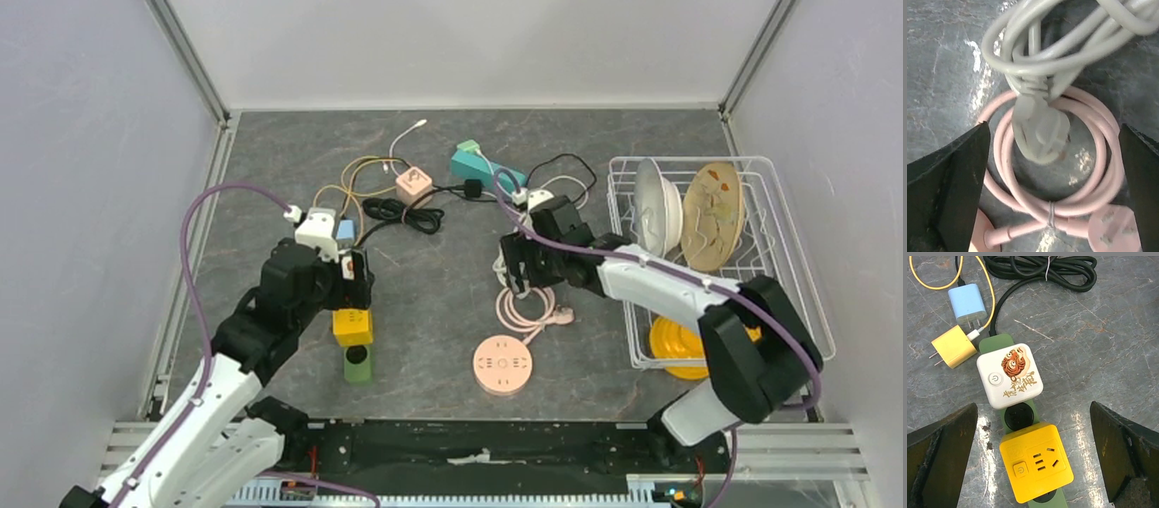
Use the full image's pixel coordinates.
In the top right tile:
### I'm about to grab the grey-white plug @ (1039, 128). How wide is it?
1.3 in

